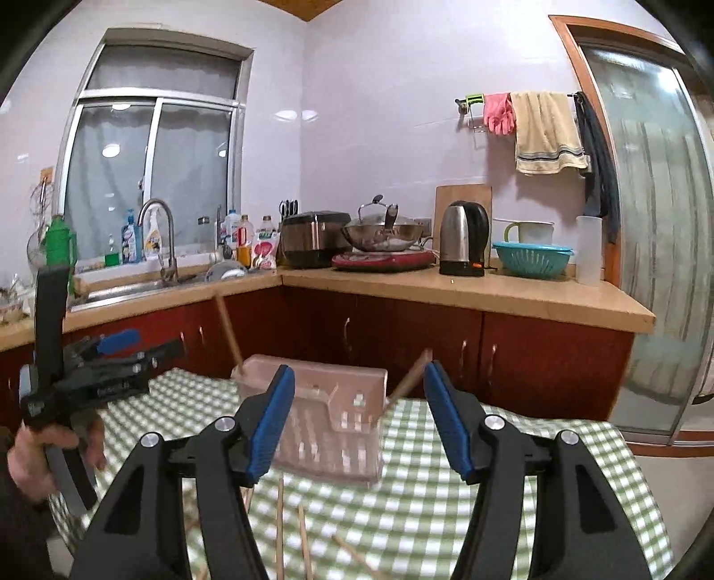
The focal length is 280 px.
Which one's nearer, pixel (324, 92) or pixel (444, 278)? pixel (444, 278)
what is distance of the green checked tablecloth near (424, 469) to the camera
I need it in inches. Just the number. 12.5
How far does pixel (234, 254) sit from the green checked tablecloth near (424, 469) (inches)? Just the number. 49.3
Depth reading at the pale pink slotted utensil holder near (339, 428) (inches)? Just the number. 10.7
Need depth of pixel (350, 499) from the camera. I need it in inches. Just the number. 10.7
Depth reading at pixel (246, 367) (inches)? Just the number. 13.2
Tell me: pixel (360, 438) or pixel (310, 246), which is nearer the camera? pixel (360, 438)
